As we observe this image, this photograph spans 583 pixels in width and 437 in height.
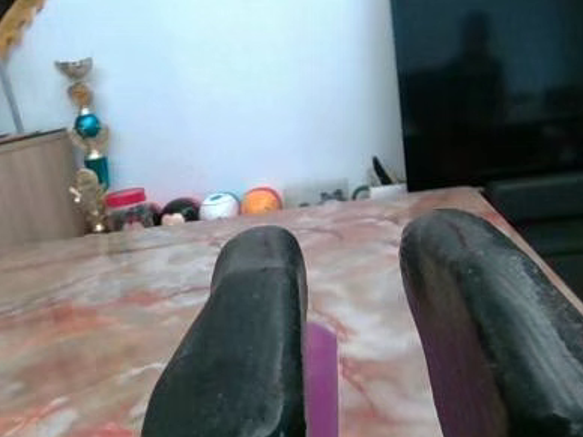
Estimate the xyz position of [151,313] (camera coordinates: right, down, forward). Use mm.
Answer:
(-145, 98, 620)

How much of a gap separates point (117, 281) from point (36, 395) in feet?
0.94

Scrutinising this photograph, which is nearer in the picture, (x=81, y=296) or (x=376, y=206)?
(x=81, y=296)

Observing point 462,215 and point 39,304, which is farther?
point 39,304

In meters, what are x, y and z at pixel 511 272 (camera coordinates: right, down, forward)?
(0.027, 0.007, 0.074)

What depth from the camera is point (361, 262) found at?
2.228 ft

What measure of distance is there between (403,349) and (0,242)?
107.4cm

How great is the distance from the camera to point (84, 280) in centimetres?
78.1

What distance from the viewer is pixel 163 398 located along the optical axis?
0.212ft

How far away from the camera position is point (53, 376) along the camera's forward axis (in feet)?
1.64

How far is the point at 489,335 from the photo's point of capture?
0.07 meters

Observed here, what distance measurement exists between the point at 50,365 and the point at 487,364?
0.53 m

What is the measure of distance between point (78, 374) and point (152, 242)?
1.429 feet

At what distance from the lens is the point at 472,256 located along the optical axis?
7.9 centimetres

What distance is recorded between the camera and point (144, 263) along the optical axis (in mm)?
817

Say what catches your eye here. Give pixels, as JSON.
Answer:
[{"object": "cup", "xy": [322, 407]}]

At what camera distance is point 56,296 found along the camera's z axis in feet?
2.40
